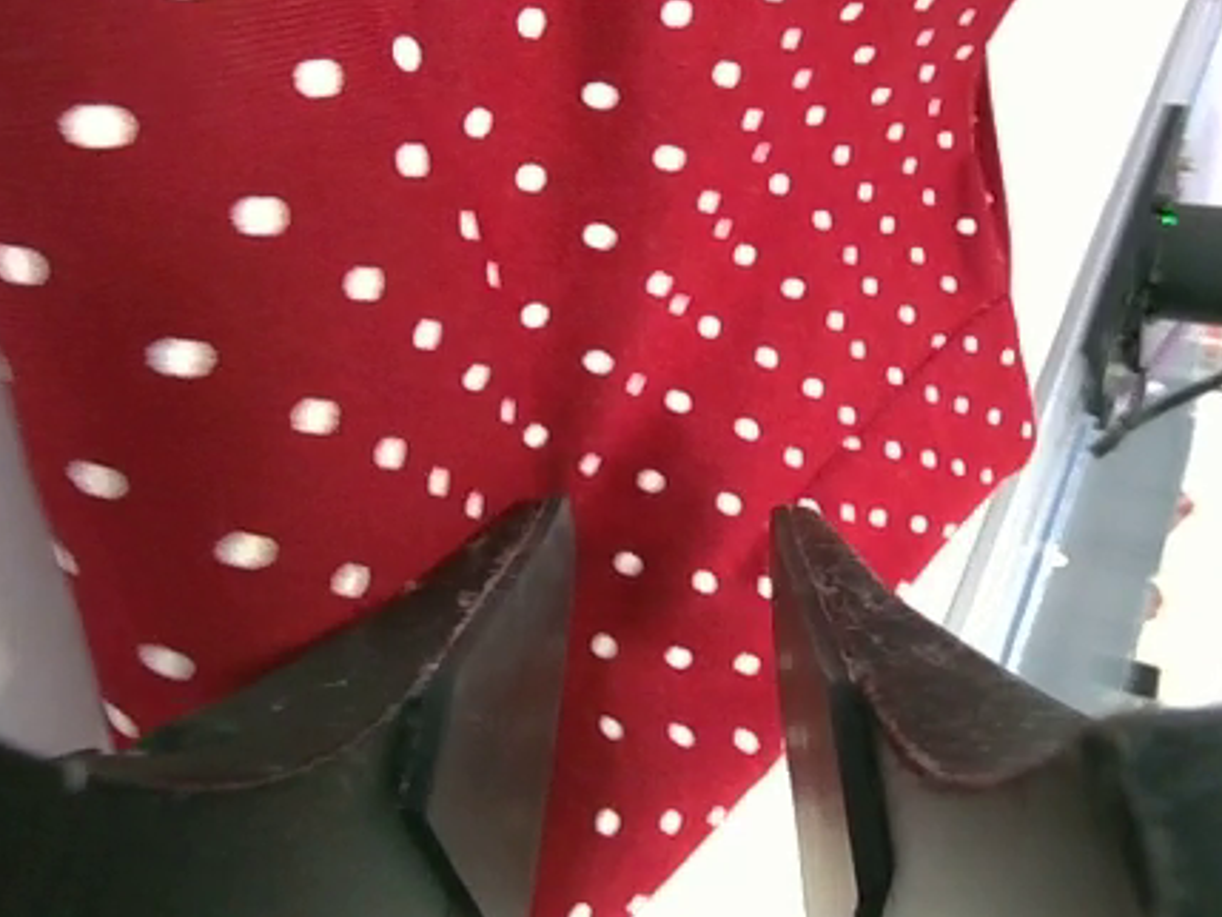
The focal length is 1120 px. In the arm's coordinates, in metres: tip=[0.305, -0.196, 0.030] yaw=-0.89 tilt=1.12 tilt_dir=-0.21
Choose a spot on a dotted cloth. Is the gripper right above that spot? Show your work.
Dotted cloth: at (502, 129)
Going straight down, the gripper lands at: (564, 498)
Gap right in the picture ≈ -0.011 m
Gap up in the picture ≈ 0.051 m
Picture right, in the arm's axes = (cos(yaw), sin(yaw)) = (cos(-0.89), sin(-0.89)) = (0.629, -0.777)
Picture up, in the arm's axes = (-sin(yaw), cos(yaw)) = (0.777, 0.629)
Move = gap right · picture right + gap up · picture up = -0.011 · (0.629, -0.777) + 0.051 · (0.777, 0.629) = (0.033, 0.041) m
Goal = tip + move = (0.305, -0.196) + (0.033, 0.041) = (0.338, -0.155) m
Distance to move = √(0.033² + 0.041²) = 0.053 m
Lined up (within 0.02 m)? 0.053 ≥ 0.02, so no
